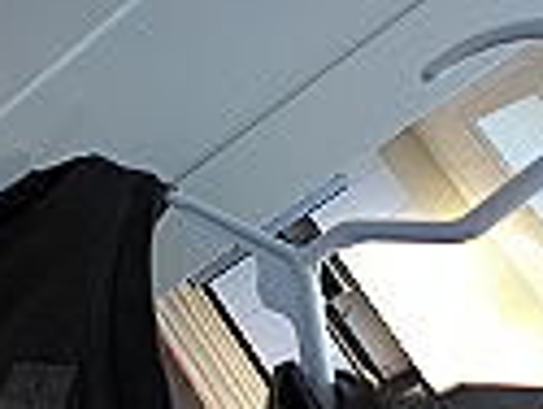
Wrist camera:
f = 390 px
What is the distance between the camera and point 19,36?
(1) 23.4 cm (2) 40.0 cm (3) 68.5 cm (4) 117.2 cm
2
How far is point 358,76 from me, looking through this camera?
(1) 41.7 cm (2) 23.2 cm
1
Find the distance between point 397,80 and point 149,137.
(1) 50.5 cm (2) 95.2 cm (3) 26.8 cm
3
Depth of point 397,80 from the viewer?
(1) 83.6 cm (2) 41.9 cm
2
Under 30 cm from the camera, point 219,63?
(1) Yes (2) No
2
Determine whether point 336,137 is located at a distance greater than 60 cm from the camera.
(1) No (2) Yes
1
